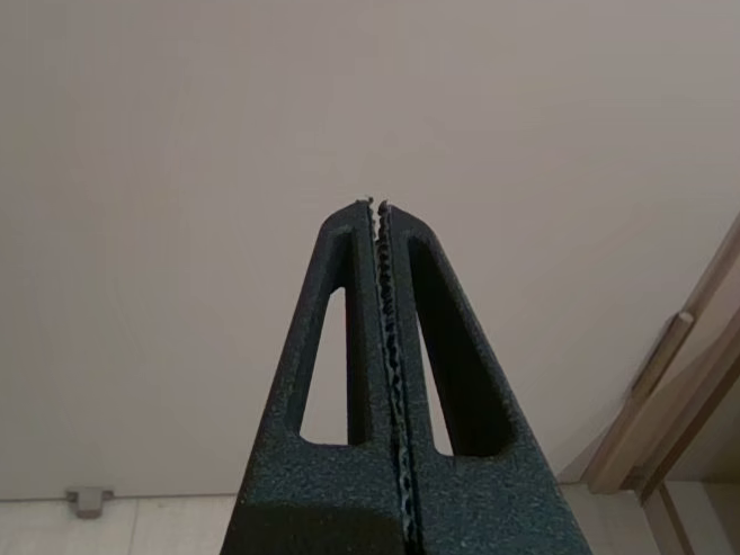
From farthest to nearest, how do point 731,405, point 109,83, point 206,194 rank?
1. point 731,405
2. point 206,194
3. point 109,83

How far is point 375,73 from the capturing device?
0.498m

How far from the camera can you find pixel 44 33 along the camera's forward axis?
1.457 ft

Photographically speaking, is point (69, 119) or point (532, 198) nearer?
point (69, 119)

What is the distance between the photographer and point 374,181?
564 millimetres

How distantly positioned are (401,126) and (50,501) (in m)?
0.622

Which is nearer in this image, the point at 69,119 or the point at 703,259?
the point at 69,119

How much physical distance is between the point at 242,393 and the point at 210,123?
1.040 ft

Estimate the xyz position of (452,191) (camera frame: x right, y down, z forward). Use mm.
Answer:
(64, -68, 582)

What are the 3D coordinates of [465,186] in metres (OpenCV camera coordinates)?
(0.074, -0.073, 0.580)

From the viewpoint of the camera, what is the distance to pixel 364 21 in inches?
18.54

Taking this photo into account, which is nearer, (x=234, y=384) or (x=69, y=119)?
(x=69, y=119)

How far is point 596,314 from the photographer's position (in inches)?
28.02

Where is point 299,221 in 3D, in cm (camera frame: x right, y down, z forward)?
(-5.8, -4.6, 58.1)

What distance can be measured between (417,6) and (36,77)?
0.844 feet

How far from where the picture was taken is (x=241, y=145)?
20.60 inches

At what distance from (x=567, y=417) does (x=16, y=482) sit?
2.063ft

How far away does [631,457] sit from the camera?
0.883 metres

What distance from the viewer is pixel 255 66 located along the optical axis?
48.2cm

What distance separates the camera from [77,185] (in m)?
0.526

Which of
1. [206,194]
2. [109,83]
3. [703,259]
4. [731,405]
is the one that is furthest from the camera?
[731,405]

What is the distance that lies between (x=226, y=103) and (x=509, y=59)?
0.651ft

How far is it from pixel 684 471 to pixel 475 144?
53.8 centimetres
